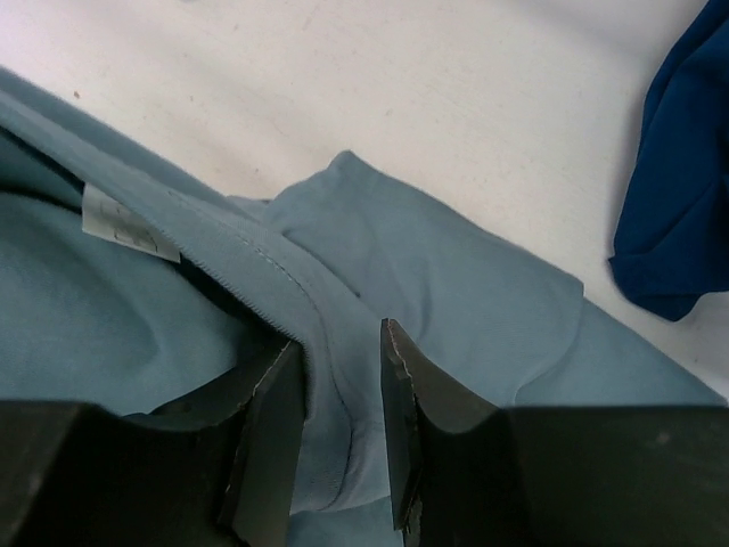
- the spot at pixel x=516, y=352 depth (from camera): 26.5 cm
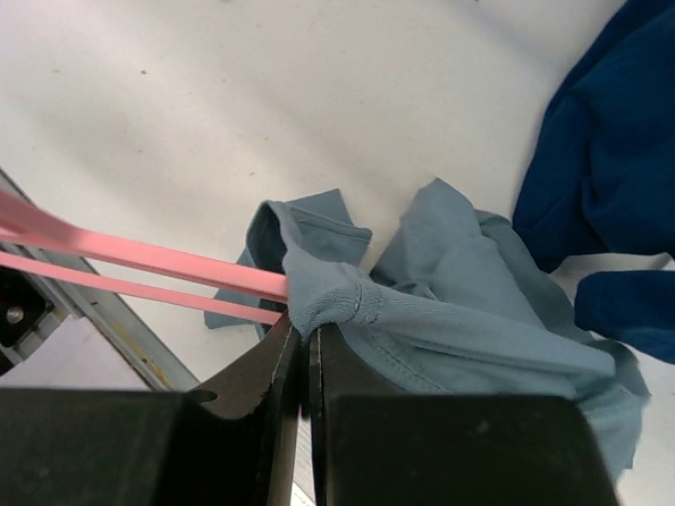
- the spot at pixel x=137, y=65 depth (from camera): 55.2 cm
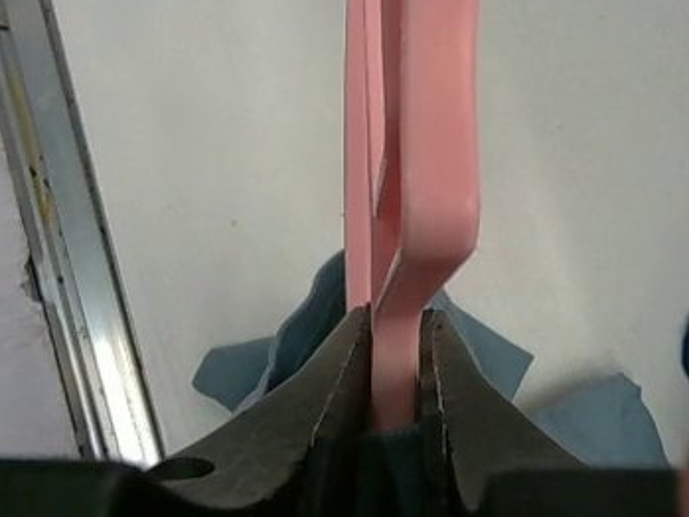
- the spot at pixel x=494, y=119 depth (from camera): 50.1 cm
